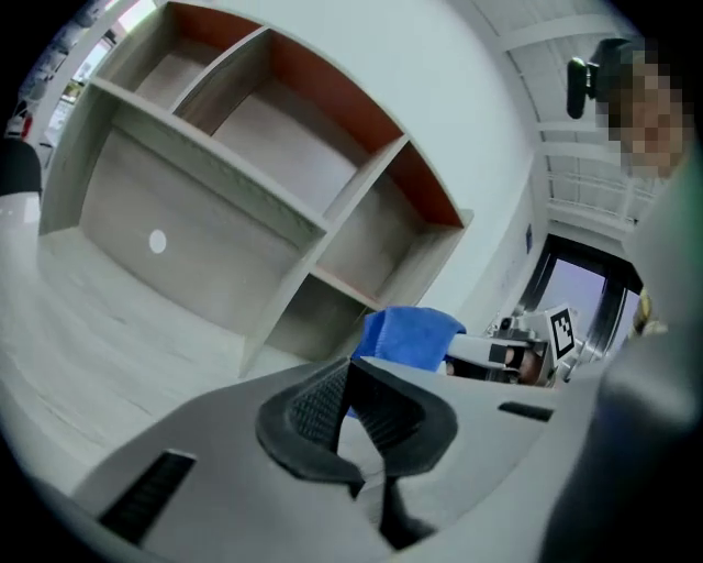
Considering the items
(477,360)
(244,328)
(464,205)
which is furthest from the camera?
(464,205)

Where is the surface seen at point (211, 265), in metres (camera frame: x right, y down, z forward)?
(-0.306, -0.033, 0.298)

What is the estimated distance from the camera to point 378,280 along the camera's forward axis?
0.479 meters

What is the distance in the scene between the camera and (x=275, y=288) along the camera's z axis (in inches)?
14.34

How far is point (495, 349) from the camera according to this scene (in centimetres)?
13.3

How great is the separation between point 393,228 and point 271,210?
0.306m

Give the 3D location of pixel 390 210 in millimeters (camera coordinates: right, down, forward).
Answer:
(102, -184, 409)

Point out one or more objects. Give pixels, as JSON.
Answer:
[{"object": "cloth", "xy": [409, 335]}]

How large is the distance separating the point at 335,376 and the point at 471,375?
0.548ft

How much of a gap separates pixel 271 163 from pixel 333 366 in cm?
37.3

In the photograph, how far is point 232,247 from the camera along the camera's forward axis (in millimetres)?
304

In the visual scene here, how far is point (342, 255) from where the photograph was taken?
1.338 feet

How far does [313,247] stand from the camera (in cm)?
25.6

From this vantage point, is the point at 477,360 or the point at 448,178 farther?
the point at 448,178

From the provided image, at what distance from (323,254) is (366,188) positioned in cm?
19.4

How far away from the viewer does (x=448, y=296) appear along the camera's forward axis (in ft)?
2.199

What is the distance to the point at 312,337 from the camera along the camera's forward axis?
45.6 cm

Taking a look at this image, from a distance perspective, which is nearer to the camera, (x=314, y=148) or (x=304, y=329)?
(x=314, y=148)
